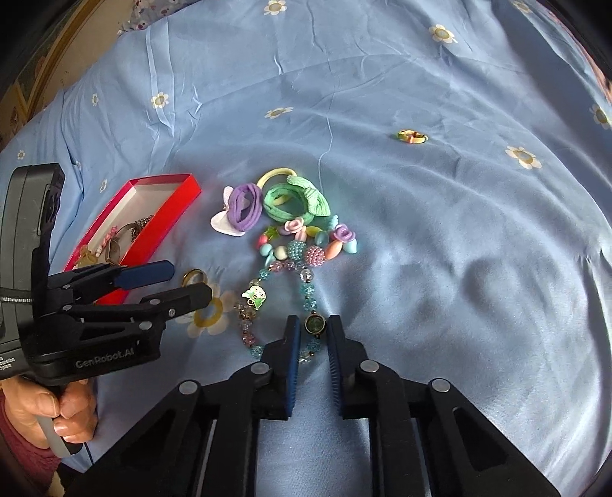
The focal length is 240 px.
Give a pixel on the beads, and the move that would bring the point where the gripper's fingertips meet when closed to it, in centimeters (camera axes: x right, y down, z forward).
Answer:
(306, 290), offset (-0.4, -2.0, 0.7)

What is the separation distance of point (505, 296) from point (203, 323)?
0.614 ft

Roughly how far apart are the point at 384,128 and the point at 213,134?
0.28 meters

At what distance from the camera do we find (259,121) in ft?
1.00

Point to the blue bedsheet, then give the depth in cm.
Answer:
(382, 77), 26.8 cm

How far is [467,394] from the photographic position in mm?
75

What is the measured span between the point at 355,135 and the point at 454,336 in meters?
0.20

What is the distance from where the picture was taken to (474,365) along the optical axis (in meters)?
0.08

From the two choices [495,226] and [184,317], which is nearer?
[495,226]

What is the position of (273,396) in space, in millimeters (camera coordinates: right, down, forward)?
(-13, 45, 69)

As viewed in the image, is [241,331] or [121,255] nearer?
[241,331]

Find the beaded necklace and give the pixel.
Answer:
(301, 249)

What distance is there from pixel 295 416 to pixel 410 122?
289mm

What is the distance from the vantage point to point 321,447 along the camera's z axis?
0.268ft

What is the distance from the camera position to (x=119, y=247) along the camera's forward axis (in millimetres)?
232

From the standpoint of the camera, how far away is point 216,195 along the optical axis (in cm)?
22.8

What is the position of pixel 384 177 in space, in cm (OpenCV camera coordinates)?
(5.2, -6.0, 15.4)

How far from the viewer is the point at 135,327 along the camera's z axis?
8.7cm

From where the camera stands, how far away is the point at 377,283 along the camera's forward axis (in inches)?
4.96

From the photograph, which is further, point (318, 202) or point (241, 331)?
point (318, 202)
